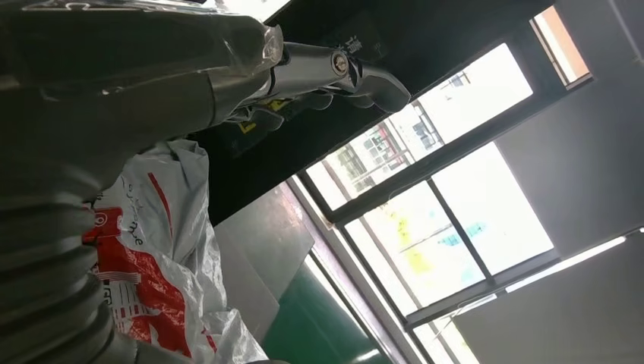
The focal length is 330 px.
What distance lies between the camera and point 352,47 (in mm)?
303

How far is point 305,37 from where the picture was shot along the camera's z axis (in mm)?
310
